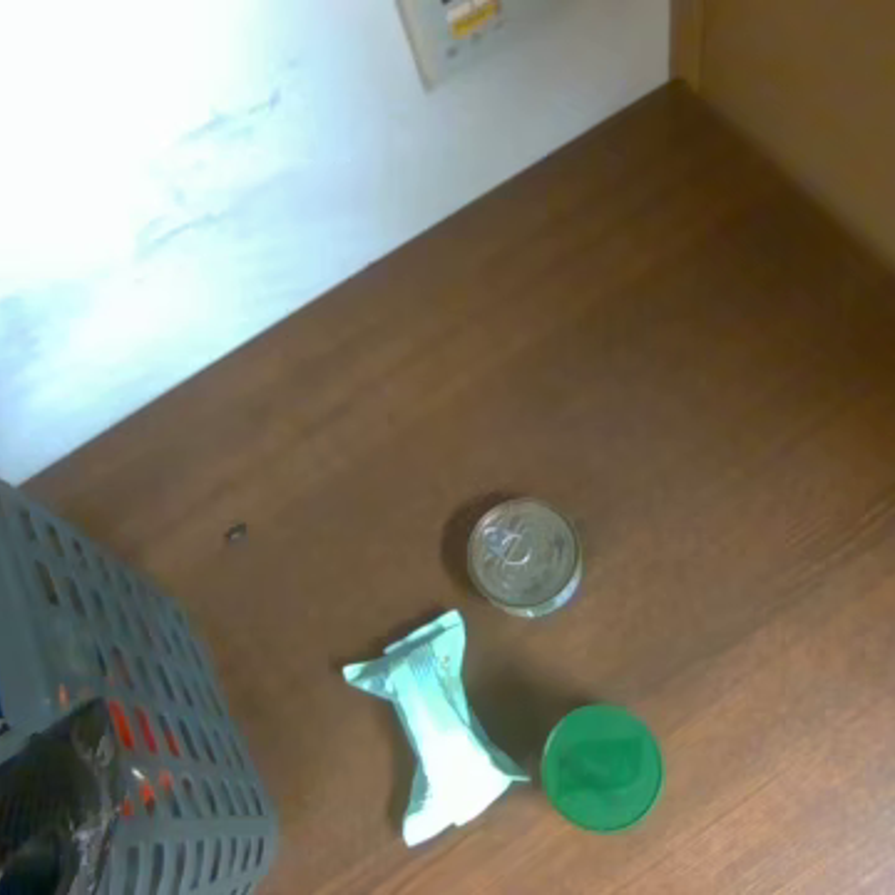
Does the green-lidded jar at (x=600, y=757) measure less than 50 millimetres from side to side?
No.
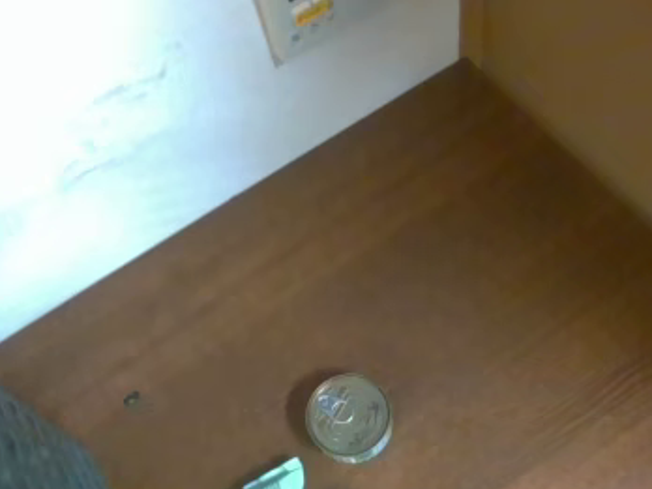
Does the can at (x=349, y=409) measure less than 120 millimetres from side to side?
Yes.
